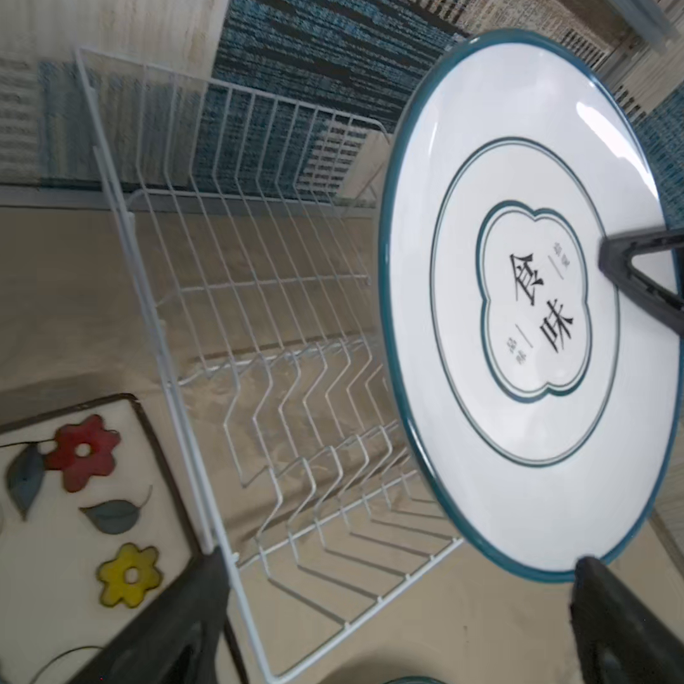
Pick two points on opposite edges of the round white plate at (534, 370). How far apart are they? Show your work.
Real size ≈ 18.9 cm
Opposite edges: (489, 33), (566, 579)
Apparent size = √((566 - 489)² + (579 - 33)²) = 551 px
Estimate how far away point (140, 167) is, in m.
0.438
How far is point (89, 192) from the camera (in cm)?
41.3
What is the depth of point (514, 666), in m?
0.417
